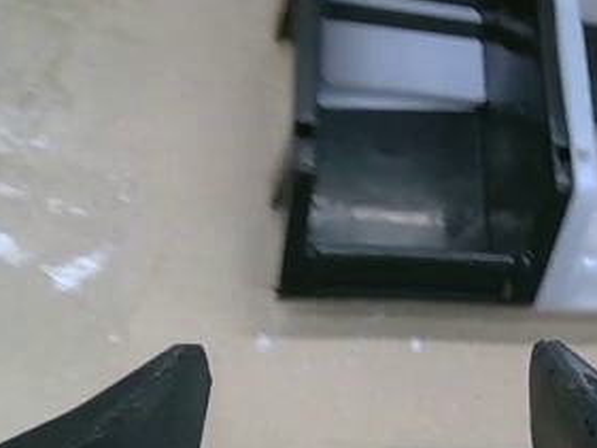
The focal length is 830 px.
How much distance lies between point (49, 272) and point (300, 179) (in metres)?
0.12

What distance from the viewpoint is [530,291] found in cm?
36.6

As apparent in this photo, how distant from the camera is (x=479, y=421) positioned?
381 millimetres

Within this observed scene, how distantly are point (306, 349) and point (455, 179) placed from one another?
0.12 meters

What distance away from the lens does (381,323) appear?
1.276ft

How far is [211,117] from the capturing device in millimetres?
408

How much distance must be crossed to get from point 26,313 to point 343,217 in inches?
5.72

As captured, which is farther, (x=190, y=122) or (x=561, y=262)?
(x=190, y=122)

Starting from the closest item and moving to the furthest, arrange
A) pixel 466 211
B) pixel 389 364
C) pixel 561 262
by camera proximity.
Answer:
pixel 561 262, pixel 389 364, pixel 466 211

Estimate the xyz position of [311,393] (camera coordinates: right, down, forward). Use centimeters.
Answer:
(0.7, 7.6, 37.4)

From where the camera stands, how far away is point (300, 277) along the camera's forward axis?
1.154 ft

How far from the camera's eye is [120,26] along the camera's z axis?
0.42 metres

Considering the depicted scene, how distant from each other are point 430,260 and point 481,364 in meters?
0.07

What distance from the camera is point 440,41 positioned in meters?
0.43

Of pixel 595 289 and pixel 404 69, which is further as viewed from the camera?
pixel 404 69

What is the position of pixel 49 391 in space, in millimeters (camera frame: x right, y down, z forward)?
(-102, 70, 358)

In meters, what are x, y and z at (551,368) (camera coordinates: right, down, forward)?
(0.040, 0.023, 0.126)

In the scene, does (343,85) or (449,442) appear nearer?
(449,442)

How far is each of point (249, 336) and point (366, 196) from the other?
88mm

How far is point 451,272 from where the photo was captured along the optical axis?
358 millimetres

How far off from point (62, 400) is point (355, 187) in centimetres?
16.2

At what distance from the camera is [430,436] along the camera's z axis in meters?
0.38

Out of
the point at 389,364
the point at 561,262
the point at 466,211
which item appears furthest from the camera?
the point at 466,211
